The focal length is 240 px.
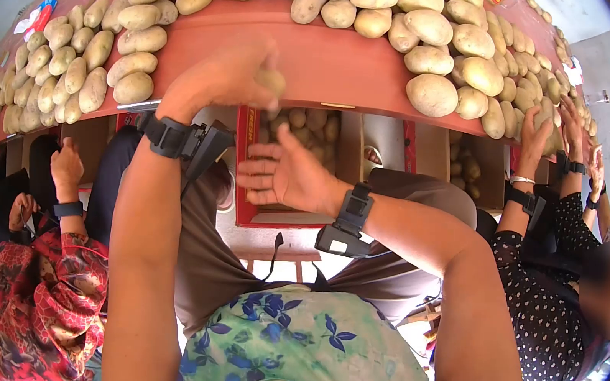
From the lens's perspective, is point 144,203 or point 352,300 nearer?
point 144,203

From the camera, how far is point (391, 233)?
0.278m

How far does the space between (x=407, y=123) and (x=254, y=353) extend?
78.2 centimetres

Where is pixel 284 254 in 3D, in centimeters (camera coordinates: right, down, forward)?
(-6.3, 19.9, 71.3)

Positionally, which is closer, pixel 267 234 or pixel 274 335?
pixel 274 335

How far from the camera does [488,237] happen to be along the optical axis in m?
0.322

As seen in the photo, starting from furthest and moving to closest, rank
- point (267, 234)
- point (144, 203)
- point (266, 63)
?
point (267, 234)
point (266, 63)
point (144, 203)

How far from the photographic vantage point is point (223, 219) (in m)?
0.715

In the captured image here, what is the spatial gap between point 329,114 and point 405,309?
0.532 metres

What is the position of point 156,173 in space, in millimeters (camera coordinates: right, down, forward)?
(-148, -17, 202)

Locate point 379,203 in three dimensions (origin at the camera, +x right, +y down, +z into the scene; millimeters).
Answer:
(94, 16, 288)

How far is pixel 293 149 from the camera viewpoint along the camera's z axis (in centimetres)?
30.6

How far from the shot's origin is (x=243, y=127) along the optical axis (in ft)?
1.600

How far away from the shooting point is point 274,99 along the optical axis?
275 mm

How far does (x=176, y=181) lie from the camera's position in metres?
0.231

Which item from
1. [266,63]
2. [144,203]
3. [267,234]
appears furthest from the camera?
[267,234]

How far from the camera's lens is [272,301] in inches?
10.52

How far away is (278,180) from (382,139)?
522 mm

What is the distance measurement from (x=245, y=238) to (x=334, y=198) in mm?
500

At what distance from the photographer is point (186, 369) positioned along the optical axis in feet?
0.482

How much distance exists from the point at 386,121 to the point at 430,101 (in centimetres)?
46.9

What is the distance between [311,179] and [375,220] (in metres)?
0.097
